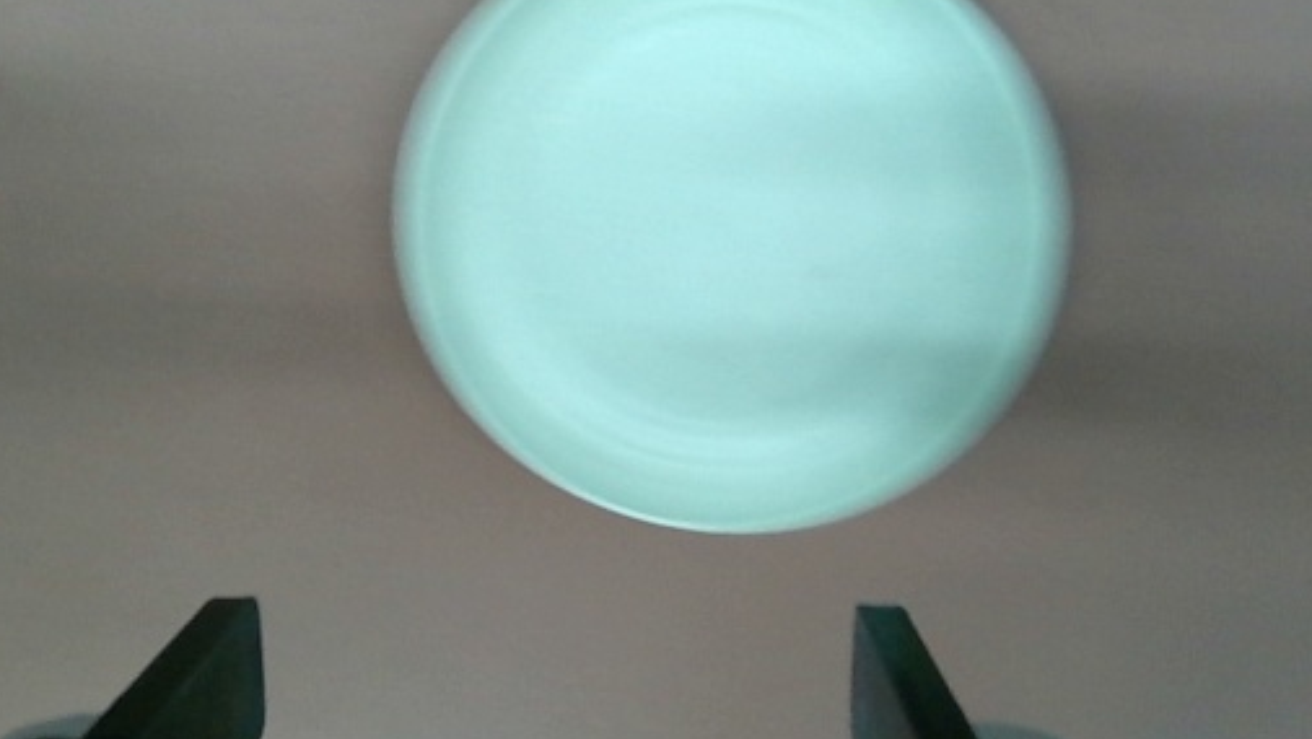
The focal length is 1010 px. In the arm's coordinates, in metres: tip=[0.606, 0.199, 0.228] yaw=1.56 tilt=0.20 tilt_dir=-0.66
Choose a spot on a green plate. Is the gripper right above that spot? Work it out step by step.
Green plate: at (732, 219)
Where the gripper would land: (671, 260)
Gap right in the image: about 0.023 m
Gap up in the image: about 0.015 m
Image right, in the arm's axes = (cos(yaw), sin(yaw)) = (cos(1.56), sin(1.56)) = (0.011, 1.000)
Image up, in the arm's axes = (-sin(yaw), cos(yaw)) = (-1.000, 0.011)
Move = gap right * image right + gap up * image up = 0.023 * (0.011, 1.000) + 0.015 * (-1.000, 0.011) = (-0.015, 0.023) m
New position = tip + move = (0.606, 0.199) + (-0.015, 0.023) = (0.591, 0.222) m
Length of the move = sqrt((-0.015)^2 + 0.023^2) = 0.027 m
Lined up (within 0.02 m)? 0.027 >= 0.02, so no
